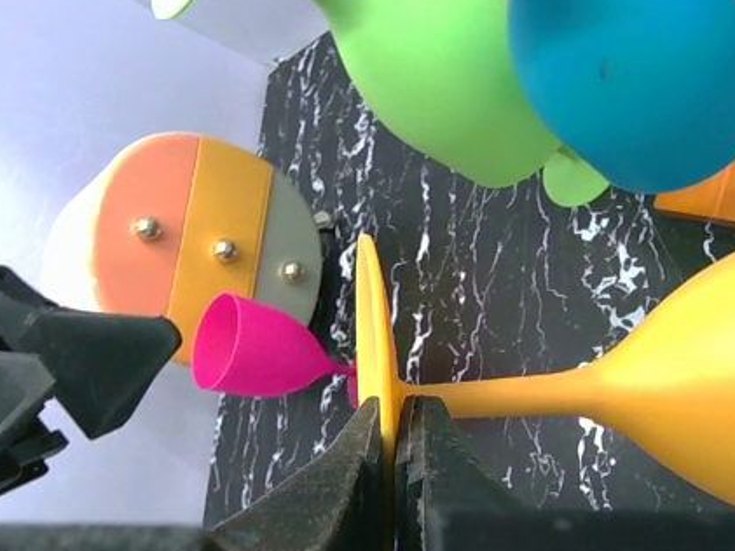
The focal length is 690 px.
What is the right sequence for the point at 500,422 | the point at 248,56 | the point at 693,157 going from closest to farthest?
the point at 693,157 → the point at 500,422 → the point at 248,56

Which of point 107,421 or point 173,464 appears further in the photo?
point 173,464

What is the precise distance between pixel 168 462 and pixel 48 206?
348mm

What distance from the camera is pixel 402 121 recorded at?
12.09 inches

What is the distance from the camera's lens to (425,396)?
0.468 ft

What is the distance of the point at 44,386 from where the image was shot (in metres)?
0.238

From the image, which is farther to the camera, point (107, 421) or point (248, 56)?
point (248, 56)

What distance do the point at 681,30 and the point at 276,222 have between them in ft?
1.827

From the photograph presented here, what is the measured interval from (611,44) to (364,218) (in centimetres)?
55.0

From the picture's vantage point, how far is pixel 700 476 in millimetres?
151

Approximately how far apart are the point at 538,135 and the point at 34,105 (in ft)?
2.493

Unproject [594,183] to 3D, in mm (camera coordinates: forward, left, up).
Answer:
(511, -171, 69)

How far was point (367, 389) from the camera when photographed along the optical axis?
147 millimetres

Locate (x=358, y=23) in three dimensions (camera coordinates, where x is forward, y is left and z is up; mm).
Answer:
(280, 3, 99)

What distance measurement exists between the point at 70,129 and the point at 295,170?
279 mm

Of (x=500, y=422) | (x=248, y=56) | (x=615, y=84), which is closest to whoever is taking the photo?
(x=615, y=84)

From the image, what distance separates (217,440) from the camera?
898 millimetres

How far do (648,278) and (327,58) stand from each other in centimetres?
60.0

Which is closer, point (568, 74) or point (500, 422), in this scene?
point (568, 74)

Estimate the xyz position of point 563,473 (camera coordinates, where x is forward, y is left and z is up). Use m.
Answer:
(0.465, -0.138, -0.140)

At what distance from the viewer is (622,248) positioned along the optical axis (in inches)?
18.77

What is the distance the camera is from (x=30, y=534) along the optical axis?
34 mm

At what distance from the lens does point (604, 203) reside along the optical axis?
50.1 centimetres
